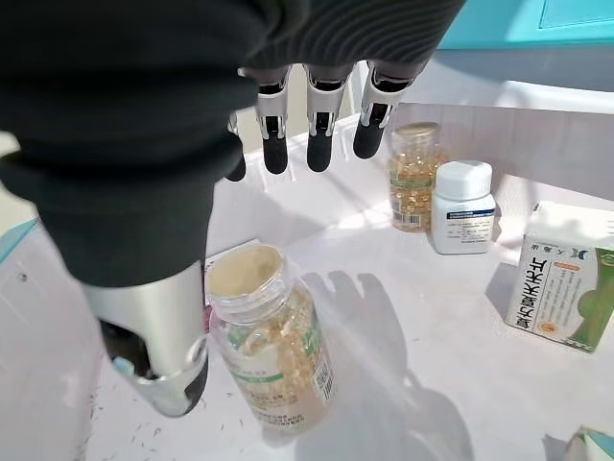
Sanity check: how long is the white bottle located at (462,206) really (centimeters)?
7.6
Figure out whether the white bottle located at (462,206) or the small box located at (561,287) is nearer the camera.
small box
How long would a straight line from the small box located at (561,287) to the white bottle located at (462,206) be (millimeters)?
89
